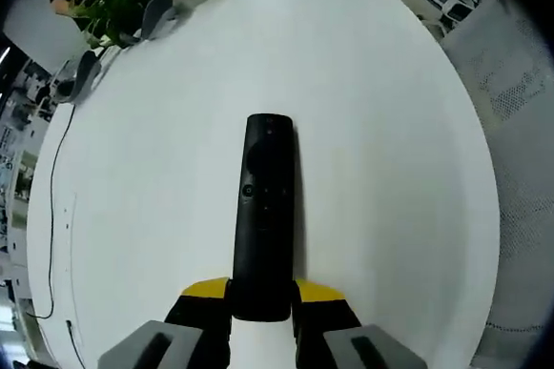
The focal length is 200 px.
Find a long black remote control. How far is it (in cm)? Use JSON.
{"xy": [260, 287], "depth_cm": 10.4}
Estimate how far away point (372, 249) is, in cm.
12.9
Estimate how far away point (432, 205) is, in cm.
12.3
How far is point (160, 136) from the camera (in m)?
0.20
